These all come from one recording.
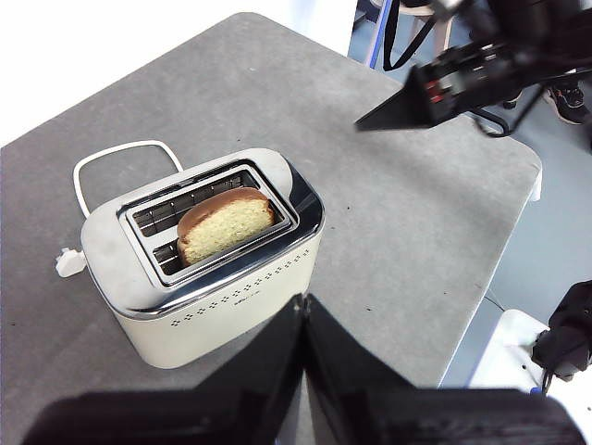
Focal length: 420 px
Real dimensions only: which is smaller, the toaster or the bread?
the bread
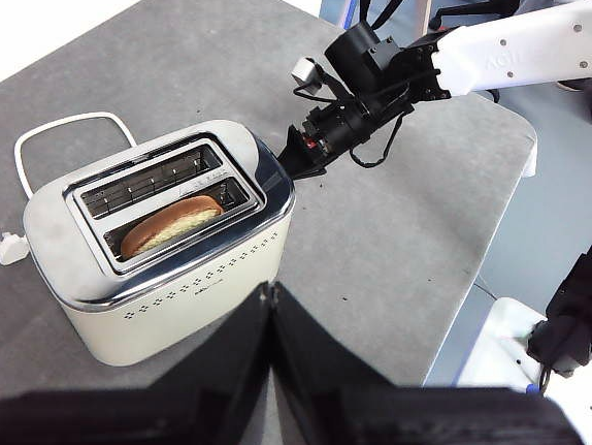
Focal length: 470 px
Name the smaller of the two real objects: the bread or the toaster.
the bread
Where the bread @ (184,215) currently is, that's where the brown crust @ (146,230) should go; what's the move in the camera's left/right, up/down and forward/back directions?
33 millimetres right, 14 millimetres up, 14 millimetres forward
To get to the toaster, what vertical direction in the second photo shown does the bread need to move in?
down
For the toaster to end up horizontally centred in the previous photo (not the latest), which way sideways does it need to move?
right
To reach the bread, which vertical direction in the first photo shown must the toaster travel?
up
